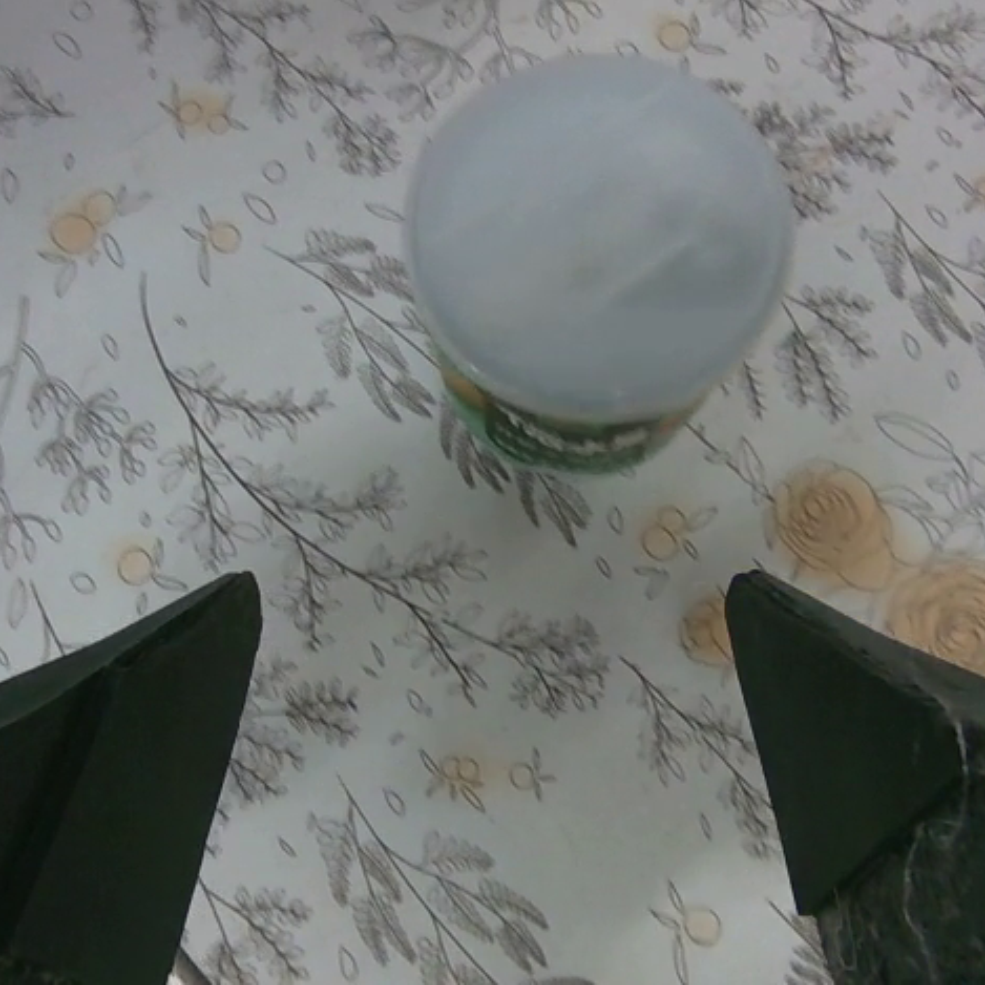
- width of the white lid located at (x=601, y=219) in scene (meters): 0.066
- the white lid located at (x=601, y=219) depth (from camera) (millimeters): 142
